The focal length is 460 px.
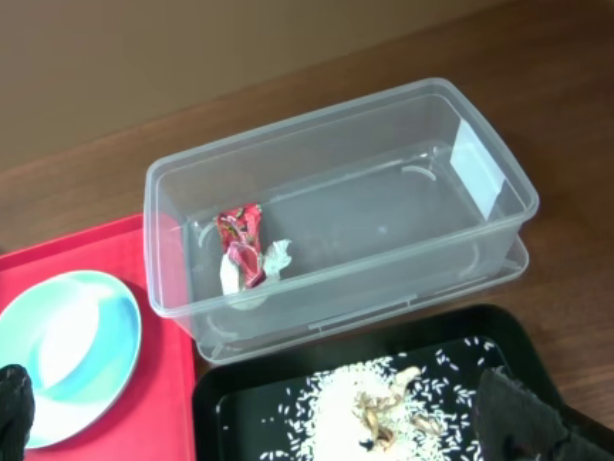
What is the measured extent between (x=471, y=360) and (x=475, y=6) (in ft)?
1.750

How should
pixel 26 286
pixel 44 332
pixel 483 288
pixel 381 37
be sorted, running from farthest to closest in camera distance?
pixel 381 37 > pixel 26 286 > pixel 44 332 > pixel 483 288

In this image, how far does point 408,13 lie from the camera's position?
2.195ft

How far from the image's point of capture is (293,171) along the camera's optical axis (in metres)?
0.509

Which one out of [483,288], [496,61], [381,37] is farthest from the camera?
[381,37]

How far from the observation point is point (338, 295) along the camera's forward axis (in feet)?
1.323

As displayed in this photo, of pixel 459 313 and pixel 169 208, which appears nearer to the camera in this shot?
pixel 459 313

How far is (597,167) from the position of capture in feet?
1.662

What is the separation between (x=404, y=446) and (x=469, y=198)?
24.3 centimetres

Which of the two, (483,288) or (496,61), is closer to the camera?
(483,288)

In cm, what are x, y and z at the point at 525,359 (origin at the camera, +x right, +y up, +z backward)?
(16.5, -9.8, -37.5)

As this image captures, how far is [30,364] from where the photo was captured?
44.7cm

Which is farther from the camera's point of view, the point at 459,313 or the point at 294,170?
the point at 294,170

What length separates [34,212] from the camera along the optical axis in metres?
0.586

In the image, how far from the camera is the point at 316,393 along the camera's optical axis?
40.0cm

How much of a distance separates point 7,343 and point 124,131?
0.339m

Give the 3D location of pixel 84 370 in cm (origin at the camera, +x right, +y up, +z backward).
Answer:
(-21.3, -13.4, -42.2)

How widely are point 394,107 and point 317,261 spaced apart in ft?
0.566

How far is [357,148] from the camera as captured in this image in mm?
505

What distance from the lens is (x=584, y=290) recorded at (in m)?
0.429

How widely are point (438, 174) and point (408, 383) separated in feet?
0.755

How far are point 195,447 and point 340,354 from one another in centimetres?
14.1

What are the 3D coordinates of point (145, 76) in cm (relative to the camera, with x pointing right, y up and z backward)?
(-22.4, 21.5, -61.4)
